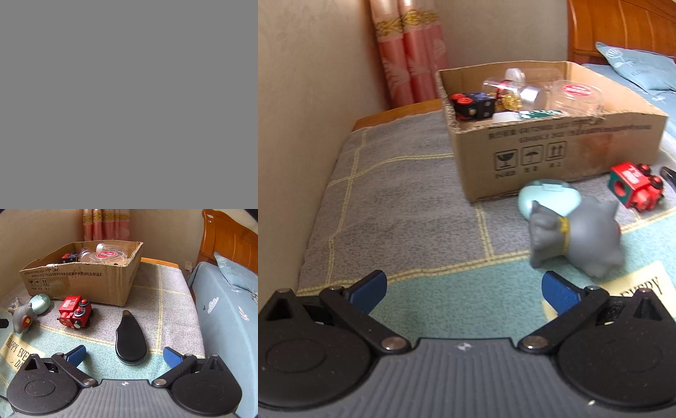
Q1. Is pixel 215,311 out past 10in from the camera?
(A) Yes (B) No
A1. (A) Yes

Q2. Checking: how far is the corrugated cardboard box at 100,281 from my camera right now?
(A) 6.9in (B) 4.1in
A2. (A) 6.9in

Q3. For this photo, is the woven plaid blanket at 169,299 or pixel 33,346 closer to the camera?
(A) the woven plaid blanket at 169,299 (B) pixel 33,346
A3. (B) pixel 33,346

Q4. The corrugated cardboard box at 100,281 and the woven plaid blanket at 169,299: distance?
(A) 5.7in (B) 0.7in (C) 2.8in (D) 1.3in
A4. (A) 5.7in

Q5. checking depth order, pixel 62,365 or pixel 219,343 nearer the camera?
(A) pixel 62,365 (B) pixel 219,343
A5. (A) pixel 62,365

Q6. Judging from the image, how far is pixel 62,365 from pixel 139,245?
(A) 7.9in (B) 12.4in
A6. (B) 12.4in

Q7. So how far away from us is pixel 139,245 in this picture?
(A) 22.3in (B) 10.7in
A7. (B) 10.7in

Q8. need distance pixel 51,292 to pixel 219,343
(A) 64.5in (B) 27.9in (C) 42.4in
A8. (B) 27.9in

